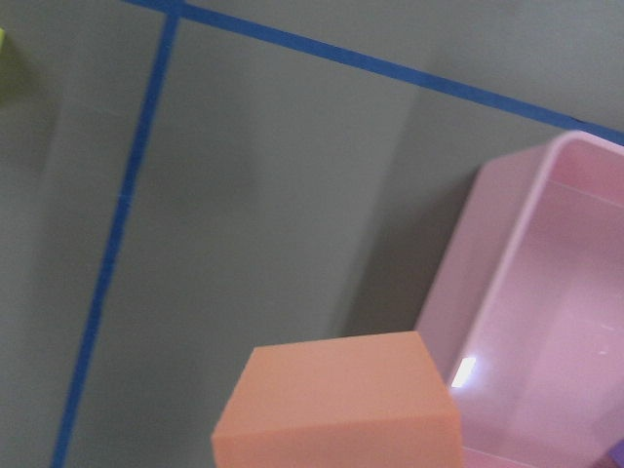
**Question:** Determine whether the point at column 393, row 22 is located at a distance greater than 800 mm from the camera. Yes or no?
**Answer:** No.

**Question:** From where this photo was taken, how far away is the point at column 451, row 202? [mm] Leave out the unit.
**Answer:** 342

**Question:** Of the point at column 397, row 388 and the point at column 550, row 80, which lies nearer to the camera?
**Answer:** point at column 397, row 388

